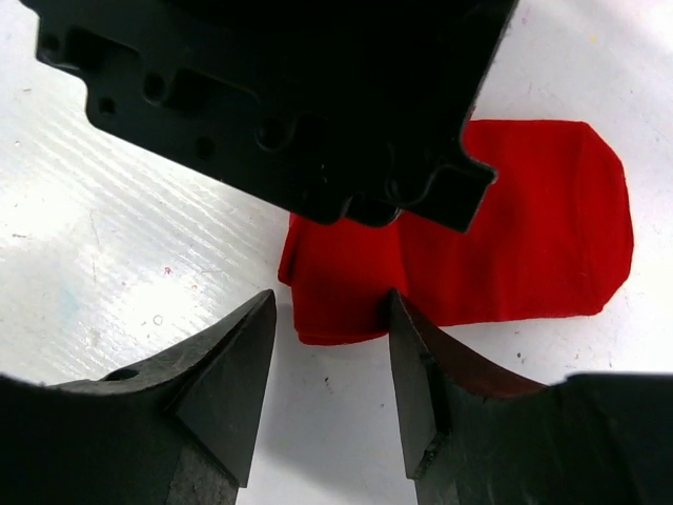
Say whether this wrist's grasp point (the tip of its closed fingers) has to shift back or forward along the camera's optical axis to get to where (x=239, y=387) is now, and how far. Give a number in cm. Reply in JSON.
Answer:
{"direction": "back", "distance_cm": 4.8}

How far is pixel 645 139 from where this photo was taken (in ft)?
0.580

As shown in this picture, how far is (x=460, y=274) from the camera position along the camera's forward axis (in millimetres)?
162

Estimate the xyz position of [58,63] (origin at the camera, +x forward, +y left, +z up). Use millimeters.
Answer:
(67, 47, 31)

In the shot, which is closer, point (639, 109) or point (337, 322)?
point (337, 322)

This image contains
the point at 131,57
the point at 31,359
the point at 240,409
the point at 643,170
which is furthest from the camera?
the point at 643,170

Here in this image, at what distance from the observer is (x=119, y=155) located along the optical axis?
156 millimetres

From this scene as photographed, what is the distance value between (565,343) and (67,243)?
201 mm

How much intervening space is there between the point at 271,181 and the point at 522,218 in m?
0.127

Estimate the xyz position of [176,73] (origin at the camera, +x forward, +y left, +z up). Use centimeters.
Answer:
(6.1, 2.5, 2.6)

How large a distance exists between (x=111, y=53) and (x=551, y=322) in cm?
17.4

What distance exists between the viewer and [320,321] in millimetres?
154

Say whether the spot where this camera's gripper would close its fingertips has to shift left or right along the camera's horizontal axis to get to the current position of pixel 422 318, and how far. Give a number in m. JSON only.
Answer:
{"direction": "right", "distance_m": 0.027}

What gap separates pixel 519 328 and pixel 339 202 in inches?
5.35

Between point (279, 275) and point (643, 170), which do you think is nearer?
point (279, 275)

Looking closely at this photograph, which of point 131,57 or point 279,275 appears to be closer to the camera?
point 131,57

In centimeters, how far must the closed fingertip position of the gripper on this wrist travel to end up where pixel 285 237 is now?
3.2

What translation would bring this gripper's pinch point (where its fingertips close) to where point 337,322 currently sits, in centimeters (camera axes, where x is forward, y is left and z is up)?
(0.6, -0.2, -0.8)

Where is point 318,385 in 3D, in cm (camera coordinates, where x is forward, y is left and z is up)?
(16.2, 1.1, -5.3)

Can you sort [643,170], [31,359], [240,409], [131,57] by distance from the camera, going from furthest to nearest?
[643,170]
[31,359]
[240,409]
[131,57]

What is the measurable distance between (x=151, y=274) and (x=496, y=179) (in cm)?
13.9

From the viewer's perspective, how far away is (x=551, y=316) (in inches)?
6.55

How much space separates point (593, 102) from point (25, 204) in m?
0.231

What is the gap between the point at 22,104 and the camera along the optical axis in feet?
0.501

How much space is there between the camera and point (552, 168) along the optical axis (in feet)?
0.547

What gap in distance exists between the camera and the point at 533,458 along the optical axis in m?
0.040

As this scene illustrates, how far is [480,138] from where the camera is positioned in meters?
0.164
